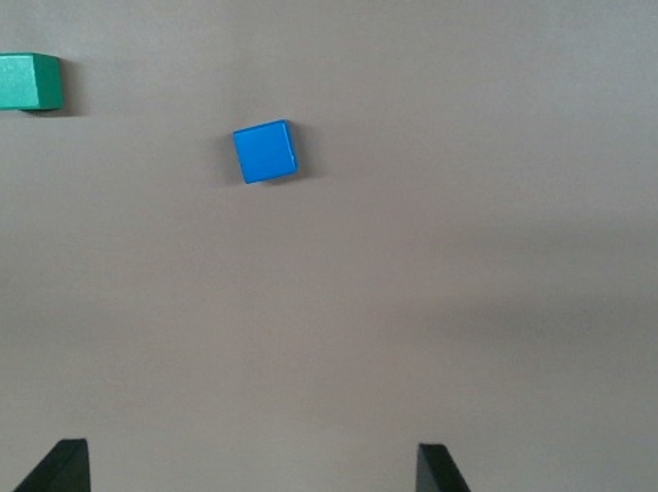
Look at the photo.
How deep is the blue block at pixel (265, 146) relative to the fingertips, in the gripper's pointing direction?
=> 36.4 cm forward.
